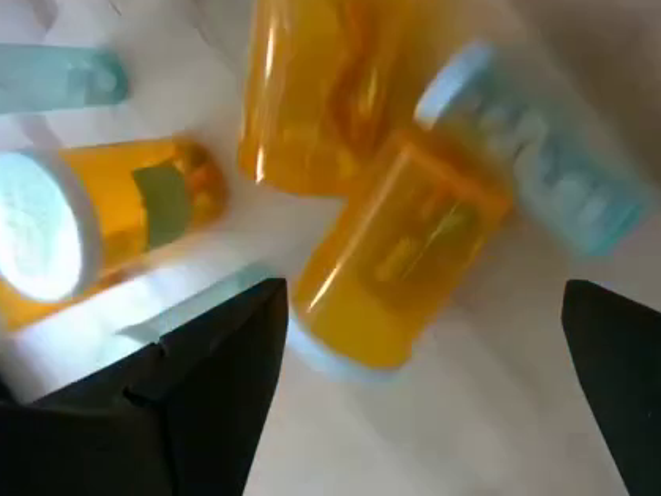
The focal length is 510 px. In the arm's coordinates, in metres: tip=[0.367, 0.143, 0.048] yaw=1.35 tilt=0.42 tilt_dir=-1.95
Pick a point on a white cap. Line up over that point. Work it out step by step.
White cap: at (37, 220)
Where the gripper would land: (474, 258)
Offset right in the picture ≈ -0.117 m
Offset up in the picture ≈ 0.007 m
Picture right, in the arm's axes = (cos(yaw), sin(yaw)) = (cos(1.35), sin(1.35)) = (0.219, 0.976)
Picture up, in the arm's axes = (-sin(yaw), cos(yaw)) = (-0.976, 0.219)
Move = offset right × picture right + offset up × picture up = -0.117 × (0.219, 0.976) + 0.007 × (-0.976, 0.219) = (-0.032, -0.113) m
New position = tip + move = (0.367, 0.143) + (-0.032, -0.113) = (0.335, 0.030) m
Distance to move = √((-0.032)² + (-0.113)²) = 0.117 m
Already lined up (within 0.02 m)? 0.117 ≥ 0.02, so no
